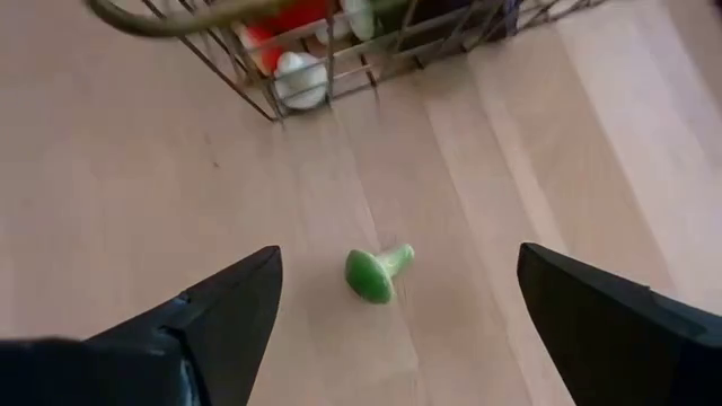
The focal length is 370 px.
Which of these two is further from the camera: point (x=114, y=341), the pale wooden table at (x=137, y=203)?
It's the pale wooden table at (x=137, y=203).
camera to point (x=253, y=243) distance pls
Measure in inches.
Close to 7.8 in.
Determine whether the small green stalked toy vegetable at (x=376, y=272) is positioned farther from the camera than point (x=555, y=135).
No.
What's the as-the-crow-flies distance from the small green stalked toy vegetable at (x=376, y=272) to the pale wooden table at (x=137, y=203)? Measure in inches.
That's roughly 5.5 in.
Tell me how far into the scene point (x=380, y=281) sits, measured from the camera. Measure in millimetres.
170 mm from the camera.
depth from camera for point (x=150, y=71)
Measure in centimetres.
21.8 cm.
